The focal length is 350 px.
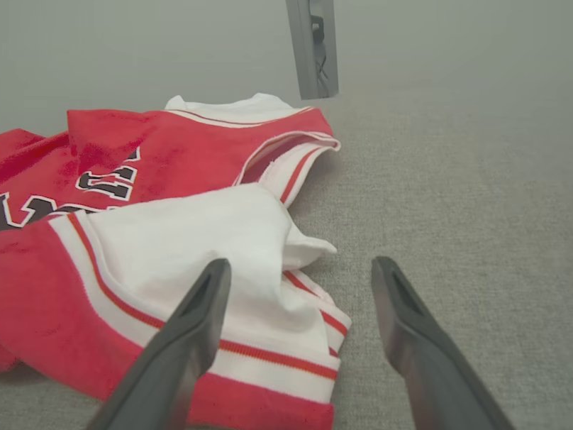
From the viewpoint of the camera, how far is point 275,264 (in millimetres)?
137

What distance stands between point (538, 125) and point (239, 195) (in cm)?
23.4

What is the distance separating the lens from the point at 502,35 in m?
0.550

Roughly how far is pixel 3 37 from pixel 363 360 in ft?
2.728

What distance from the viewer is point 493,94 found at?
31.2cm

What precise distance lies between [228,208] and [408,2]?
0.540 metres

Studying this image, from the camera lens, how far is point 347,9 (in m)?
0.564

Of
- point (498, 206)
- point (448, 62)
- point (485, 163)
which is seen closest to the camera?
point (498, 206)

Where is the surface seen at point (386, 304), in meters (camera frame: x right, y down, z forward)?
(0.026, 0.023, 0.090)

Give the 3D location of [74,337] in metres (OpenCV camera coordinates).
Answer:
(-0.088, 0.051, 0.143)

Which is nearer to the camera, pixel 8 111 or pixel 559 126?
pixel 559 126

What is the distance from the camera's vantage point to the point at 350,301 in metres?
0.162

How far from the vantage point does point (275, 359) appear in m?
0.134

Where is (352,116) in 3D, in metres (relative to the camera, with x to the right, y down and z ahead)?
(0.058, -0.087, 0.312)

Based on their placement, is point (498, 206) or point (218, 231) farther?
point (498, 206)

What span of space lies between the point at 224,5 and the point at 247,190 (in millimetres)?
520

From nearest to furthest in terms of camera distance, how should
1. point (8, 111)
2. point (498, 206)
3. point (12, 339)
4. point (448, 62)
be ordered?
point (12, 339) < point (498, 206) < point (448, 62) < point (8, 111)

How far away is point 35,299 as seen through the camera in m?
0.151

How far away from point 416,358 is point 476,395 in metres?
0.014

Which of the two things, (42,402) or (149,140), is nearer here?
(42,402)

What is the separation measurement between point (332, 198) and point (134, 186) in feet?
0.428

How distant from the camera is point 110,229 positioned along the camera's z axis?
165 millimetres

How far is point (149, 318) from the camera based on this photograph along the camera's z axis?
13.3 cm
